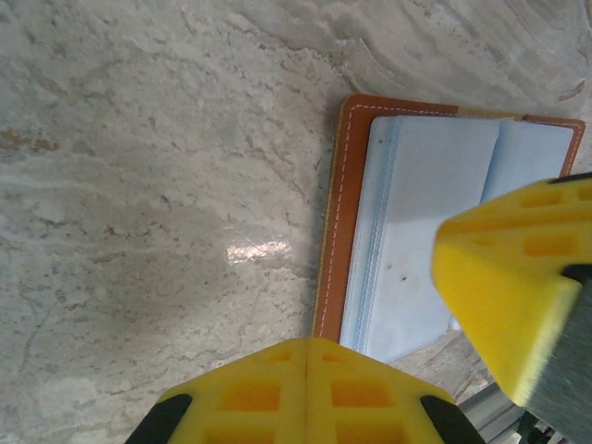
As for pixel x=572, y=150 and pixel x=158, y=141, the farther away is pixel x=572, y=150.
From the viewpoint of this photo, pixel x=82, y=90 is three inches away.
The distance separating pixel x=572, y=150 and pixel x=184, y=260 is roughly eight inches.
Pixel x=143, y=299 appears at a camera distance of four inches.
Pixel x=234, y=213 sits four inches from the camera.
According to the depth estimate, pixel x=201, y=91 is three inches from the camera.
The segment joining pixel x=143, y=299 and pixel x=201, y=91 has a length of two inches.
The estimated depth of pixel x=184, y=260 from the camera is four inches.
